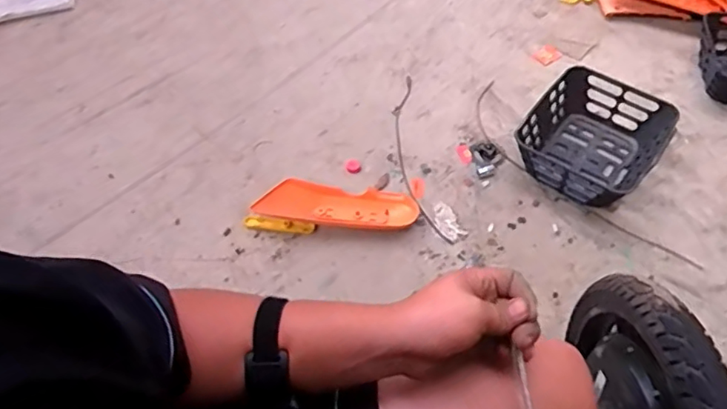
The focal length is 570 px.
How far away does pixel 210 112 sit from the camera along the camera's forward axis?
58.58 inches

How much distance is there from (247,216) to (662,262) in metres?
0.901

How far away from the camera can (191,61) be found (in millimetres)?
1598

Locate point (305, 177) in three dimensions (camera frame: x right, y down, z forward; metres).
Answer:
(-0.137, -0.064, 1.344)

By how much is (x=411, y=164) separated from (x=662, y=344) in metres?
0.794

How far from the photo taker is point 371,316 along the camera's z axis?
0.460 m

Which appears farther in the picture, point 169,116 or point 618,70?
point 618,70

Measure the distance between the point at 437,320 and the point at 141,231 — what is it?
99.1cm

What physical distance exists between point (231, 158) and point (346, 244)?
381 mm

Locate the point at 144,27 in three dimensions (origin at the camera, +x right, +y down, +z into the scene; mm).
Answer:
(-646, -522, 1686)

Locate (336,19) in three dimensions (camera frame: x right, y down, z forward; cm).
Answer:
(-8.1, -56.4, 173.3)

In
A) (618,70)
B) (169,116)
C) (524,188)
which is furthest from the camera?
(618,70)

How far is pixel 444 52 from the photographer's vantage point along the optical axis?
5.428ft

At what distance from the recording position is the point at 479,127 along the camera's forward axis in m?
1.469

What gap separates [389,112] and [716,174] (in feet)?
2.721

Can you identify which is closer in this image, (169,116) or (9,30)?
(169,116)

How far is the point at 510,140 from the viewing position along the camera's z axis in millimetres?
1419

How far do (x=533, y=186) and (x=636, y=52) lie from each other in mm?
649

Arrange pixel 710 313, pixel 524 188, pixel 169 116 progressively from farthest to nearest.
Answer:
pixel 169 116, pixel 524 188, pixel 710 313

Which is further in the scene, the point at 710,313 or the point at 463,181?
the point at 463,181

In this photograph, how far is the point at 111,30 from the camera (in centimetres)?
168.1

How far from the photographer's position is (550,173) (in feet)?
4.298

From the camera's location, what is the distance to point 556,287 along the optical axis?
1.172 metres
